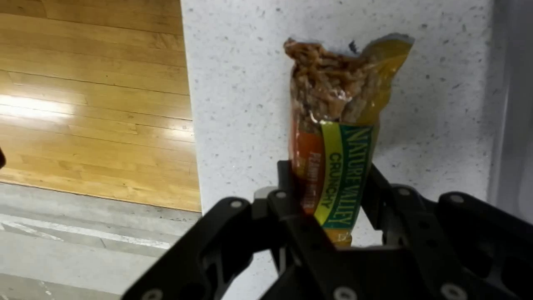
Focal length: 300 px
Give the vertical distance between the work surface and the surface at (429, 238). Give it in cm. 9.6 centimeters
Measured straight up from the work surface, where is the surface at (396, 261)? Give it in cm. 10.1 centimeters
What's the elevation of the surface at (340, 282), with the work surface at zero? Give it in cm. 11.6 centimeters
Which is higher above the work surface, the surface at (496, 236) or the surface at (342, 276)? The surface at (342, 276)
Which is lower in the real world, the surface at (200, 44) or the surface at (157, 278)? The surface at (200, 44)
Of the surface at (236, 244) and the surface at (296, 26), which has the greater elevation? The surface at (236, 244)
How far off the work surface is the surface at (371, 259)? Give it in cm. 10.1 centimeters
